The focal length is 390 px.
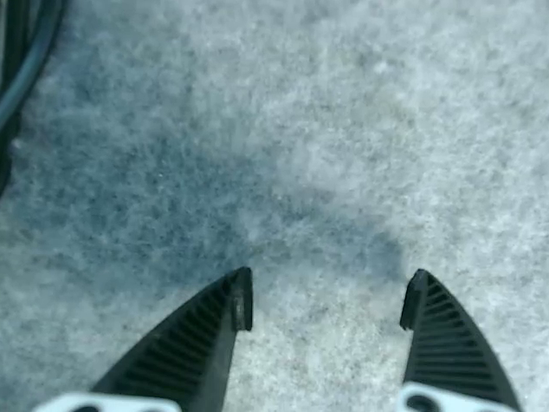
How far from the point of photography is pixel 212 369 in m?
0.090

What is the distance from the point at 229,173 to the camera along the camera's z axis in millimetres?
124

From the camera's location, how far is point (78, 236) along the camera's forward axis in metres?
0.122

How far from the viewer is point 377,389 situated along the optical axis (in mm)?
134

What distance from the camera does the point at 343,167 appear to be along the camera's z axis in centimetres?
12.6

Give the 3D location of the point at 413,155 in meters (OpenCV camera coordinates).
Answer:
(0.046, -0.016, 0.127)

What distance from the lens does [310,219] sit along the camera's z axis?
0.127m

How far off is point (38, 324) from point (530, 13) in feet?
0.612

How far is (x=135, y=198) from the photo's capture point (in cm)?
12.2

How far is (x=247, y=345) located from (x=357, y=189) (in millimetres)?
63

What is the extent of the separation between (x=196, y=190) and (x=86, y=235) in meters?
0.036

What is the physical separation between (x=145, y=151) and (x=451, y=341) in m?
0.099

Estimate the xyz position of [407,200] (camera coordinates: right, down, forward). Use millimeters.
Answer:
(44, -2, 128)

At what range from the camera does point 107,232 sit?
12.3cm

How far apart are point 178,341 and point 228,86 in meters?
0.075

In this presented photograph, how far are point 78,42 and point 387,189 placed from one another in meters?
0.105

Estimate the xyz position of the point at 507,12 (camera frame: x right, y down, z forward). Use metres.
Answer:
(0.076, -0.063, 0.125)

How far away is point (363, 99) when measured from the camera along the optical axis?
0.408 feet
